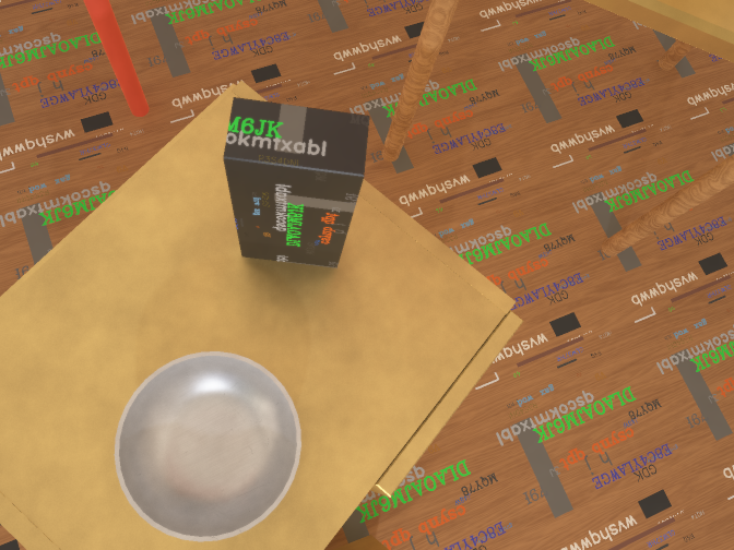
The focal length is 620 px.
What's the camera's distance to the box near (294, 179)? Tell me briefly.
Around 350 millimetres.
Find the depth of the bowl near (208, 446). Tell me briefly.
It's about 446 millimetres away.
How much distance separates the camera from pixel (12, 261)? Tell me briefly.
Roughly 868 millimetres.
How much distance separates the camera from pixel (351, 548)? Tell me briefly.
Depth: 779 millimetres.
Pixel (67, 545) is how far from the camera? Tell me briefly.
Somewhere near 419 millimetres.
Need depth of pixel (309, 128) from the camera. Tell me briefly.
Depth: 343 millimetres.
